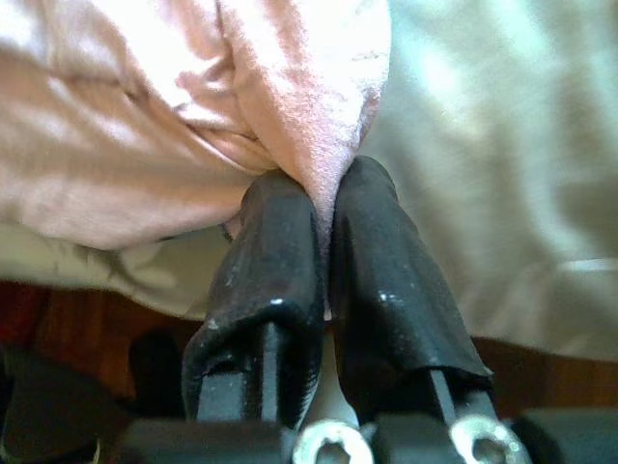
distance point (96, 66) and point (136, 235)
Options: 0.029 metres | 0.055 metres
0.055 metres
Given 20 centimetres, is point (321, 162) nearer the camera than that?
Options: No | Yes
Yes
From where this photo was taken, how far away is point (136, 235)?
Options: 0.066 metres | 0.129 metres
0.129 metres
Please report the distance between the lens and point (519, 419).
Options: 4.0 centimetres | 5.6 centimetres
5.6 centimetres
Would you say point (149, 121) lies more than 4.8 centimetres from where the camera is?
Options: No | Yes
Yes
